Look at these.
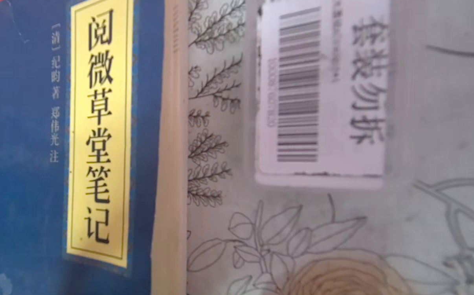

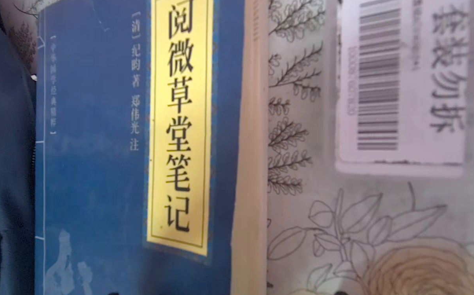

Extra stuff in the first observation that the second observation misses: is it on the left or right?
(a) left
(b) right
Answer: (b)
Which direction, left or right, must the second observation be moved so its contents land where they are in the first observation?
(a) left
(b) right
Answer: (a)
